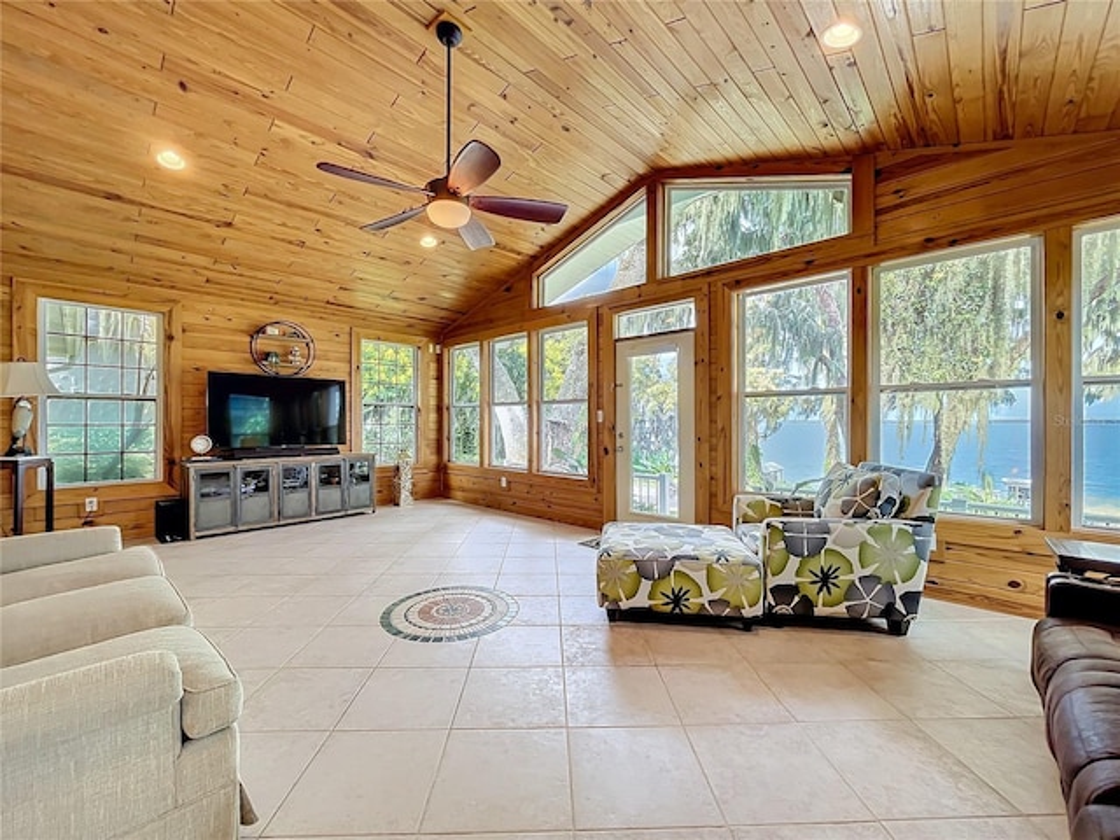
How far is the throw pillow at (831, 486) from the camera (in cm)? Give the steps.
Endpoints: (850, 464), (814, 516)
True size ≈ 40.7 cm
Size in the image = sqrt((850 - 814)^2 + (516 - 464)^2) = 63 px
Focal length ≈ 480 px
Distance from the camera = focal length * true size / size in the image = 480 * 40.7 / 63 = 310.1 cm
